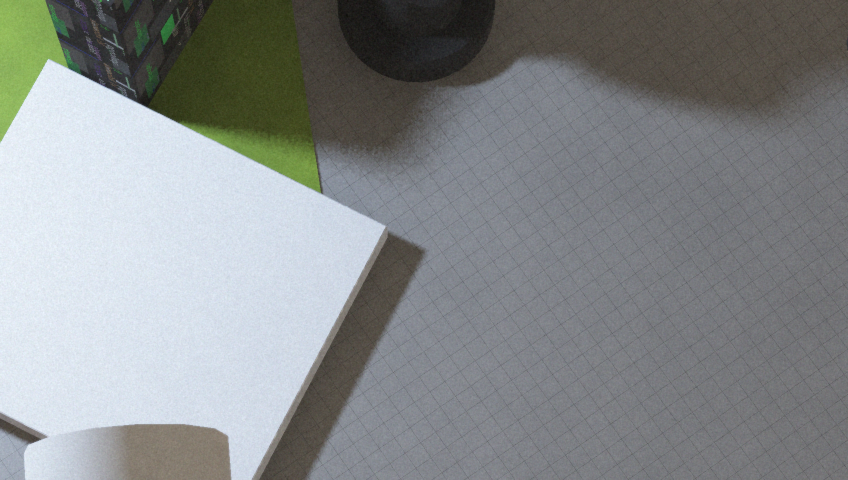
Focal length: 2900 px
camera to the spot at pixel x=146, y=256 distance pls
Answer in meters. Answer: about 1.9 m
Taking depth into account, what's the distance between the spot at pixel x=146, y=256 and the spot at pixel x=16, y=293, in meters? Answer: about 0.1 m
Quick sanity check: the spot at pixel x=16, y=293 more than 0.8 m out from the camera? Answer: yes
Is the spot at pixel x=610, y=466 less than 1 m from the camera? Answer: no
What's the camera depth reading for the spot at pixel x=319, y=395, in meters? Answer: about 1.9 m
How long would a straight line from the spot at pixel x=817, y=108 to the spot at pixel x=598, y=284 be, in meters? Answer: about 0.2 m
